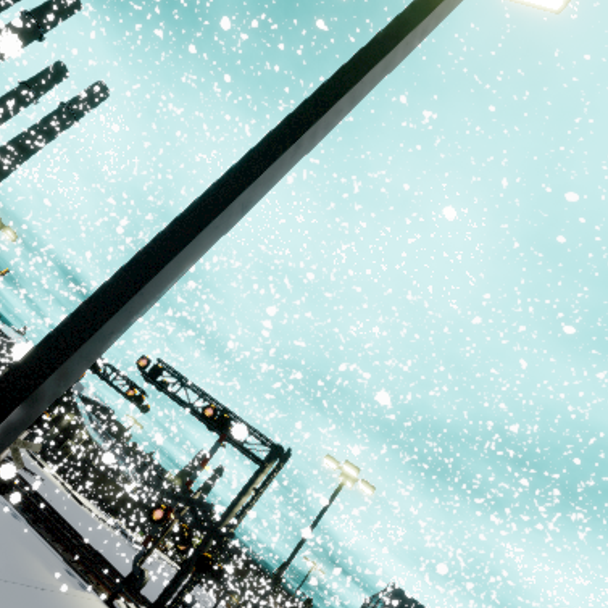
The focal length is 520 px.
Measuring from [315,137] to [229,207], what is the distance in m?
0.80

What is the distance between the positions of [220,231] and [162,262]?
408 millimetres

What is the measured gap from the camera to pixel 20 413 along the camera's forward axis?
81.0 inches

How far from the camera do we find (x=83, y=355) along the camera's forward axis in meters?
2.24

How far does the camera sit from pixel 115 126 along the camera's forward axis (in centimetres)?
995

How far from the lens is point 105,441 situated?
198 feet

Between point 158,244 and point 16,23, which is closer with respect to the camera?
point 158,244

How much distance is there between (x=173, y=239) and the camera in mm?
2553

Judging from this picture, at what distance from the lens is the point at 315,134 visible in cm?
314

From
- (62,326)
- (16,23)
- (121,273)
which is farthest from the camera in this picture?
(16,23)

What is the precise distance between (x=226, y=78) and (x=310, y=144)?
876cm

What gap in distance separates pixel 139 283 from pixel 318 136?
147cm

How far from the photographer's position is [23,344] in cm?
380

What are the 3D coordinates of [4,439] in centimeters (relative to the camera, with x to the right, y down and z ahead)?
(-130, 58, 205)

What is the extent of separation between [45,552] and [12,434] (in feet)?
66.9

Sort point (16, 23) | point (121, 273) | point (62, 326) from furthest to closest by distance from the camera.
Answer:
point (16, 23) → point (121, 273) → point (62, 326)

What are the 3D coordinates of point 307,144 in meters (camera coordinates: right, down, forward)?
(-0.01, -0.93, 3.11)

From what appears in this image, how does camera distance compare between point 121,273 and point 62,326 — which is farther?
point 121,273

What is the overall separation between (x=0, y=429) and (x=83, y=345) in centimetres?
48

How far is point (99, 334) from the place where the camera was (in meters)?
2.27

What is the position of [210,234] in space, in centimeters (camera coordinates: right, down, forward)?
(-51, -36, 268)

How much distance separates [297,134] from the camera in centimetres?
301
